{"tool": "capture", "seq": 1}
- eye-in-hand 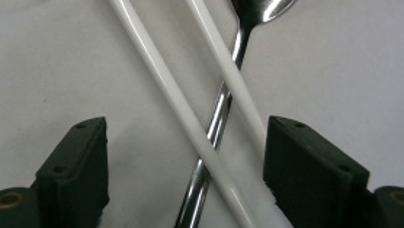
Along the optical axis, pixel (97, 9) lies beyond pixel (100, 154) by 4.0 cm.
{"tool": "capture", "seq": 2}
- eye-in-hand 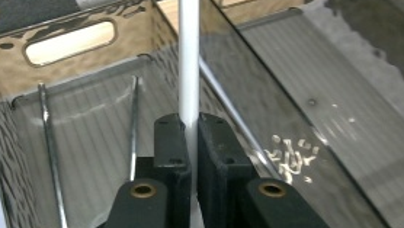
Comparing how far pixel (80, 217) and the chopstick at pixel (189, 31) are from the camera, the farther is pixel (80, 217).
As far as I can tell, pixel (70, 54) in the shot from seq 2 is 28.4 cm from the camera.
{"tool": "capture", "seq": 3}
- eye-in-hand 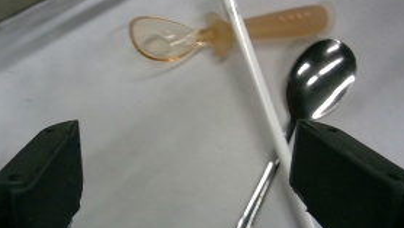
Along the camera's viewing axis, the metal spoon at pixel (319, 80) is 18.8 cm out.
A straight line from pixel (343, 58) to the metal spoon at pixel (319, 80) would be 1.9 cm long.
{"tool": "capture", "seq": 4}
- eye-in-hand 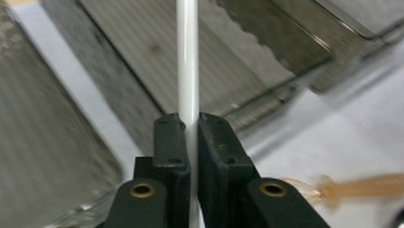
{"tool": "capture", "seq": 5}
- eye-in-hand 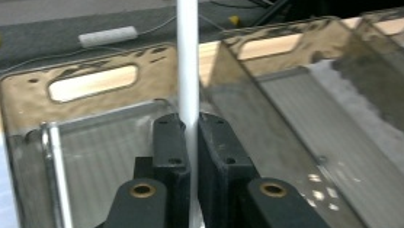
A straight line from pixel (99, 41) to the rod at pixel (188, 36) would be 138.3 cm long.
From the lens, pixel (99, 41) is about 137.6 cm away.
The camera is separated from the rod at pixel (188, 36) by 10.6 cm.
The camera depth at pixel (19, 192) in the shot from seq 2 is 20.2 cm.
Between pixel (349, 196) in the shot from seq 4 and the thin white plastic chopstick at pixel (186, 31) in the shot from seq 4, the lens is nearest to the thin white plastic chopstick at pixel (186, 31) in the shot from seq 4.
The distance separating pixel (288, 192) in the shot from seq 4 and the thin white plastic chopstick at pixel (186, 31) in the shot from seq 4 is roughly 5.8 cm.
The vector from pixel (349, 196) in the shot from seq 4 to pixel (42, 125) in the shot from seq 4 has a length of 25.7 cm.
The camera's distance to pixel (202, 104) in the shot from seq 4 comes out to 29.7 cm.
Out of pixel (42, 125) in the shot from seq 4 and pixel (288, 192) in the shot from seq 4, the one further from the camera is pixel (42, 125) in the shot from seq 4.
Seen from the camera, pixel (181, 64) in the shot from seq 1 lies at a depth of 13.1 cm.
